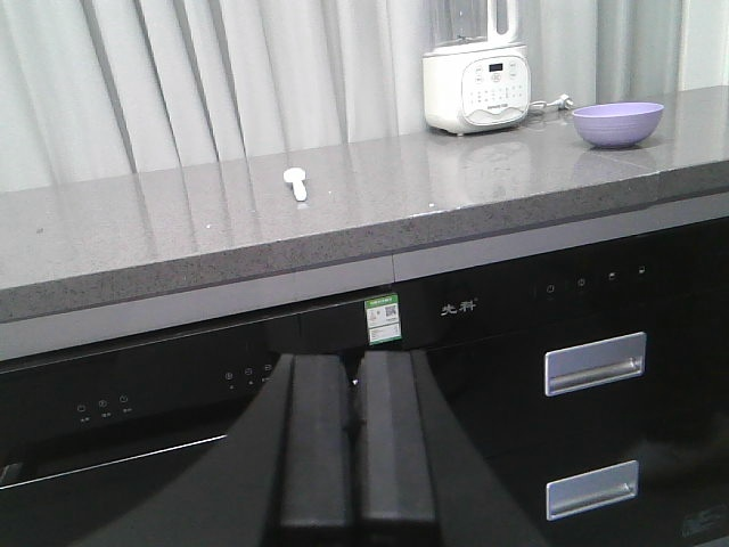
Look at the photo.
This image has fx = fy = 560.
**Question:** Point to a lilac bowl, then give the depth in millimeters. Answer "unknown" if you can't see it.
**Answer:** (617,122), 858 millimetres

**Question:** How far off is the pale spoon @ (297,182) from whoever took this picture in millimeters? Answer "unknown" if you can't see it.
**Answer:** roughly 873 millimetres

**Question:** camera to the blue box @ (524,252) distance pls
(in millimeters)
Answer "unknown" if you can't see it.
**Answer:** unknown

